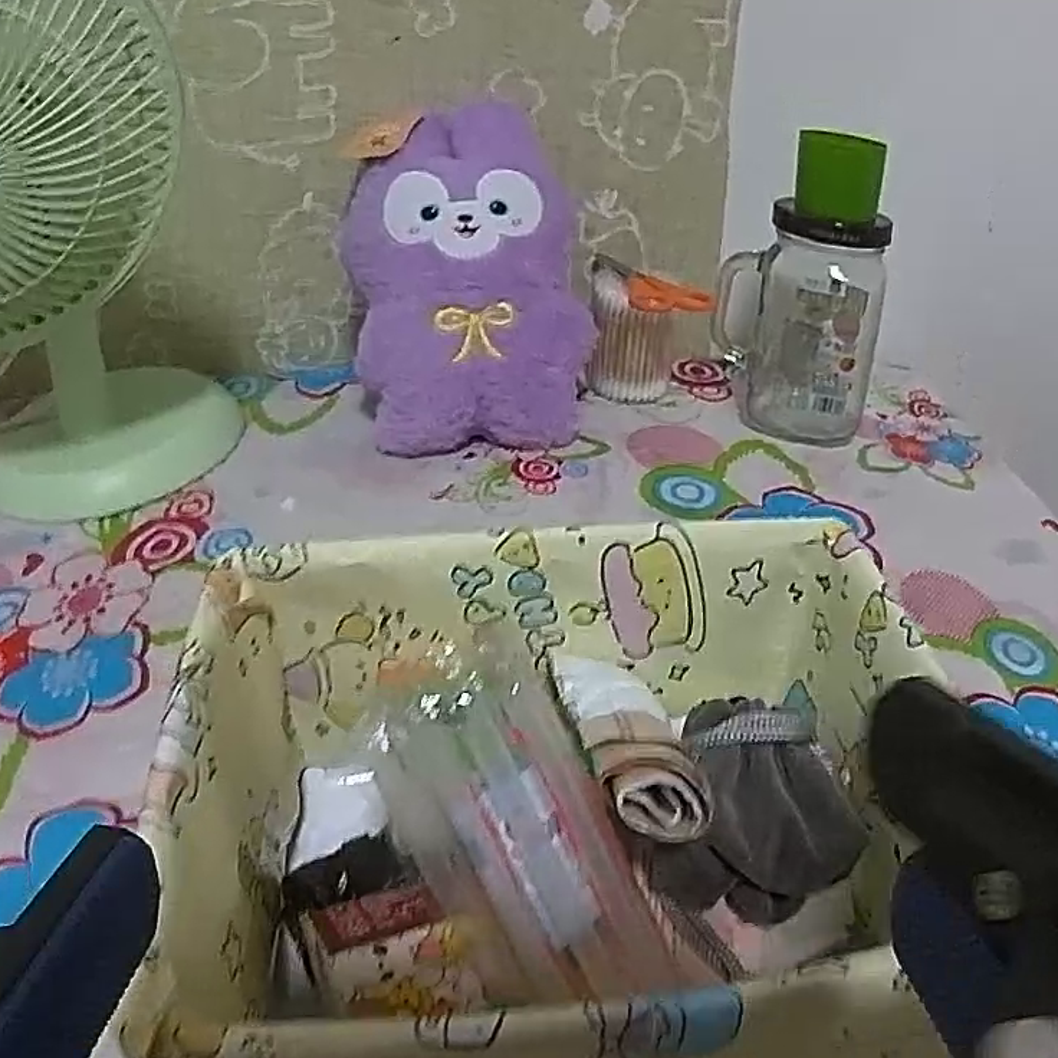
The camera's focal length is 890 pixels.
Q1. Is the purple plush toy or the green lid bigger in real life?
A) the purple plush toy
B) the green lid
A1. A)

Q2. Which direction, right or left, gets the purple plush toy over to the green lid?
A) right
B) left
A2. A)

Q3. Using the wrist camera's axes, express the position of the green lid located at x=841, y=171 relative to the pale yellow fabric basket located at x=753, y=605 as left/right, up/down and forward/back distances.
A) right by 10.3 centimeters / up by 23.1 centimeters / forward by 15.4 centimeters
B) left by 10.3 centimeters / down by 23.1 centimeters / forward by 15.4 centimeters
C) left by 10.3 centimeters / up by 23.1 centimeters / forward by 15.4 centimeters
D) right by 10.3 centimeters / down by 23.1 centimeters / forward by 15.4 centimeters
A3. A)

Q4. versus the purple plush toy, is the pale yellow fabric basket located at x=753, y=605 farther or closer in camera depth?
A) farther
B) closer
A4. B)

